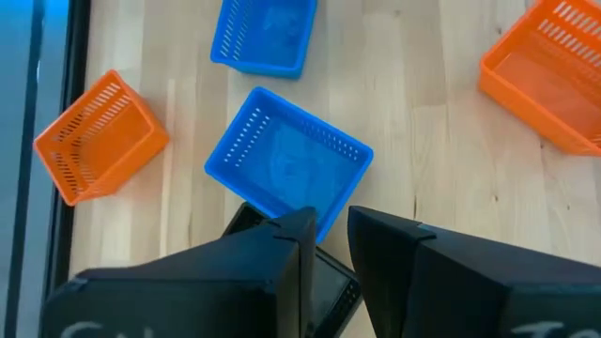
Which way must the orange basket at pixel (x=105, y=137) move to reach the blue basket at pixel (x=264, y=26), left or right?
right
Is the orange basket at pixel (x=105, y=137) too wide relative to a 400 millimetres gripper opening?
no
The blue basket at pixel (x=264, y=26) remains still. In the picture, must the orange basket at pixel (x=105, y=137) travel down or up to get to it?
up
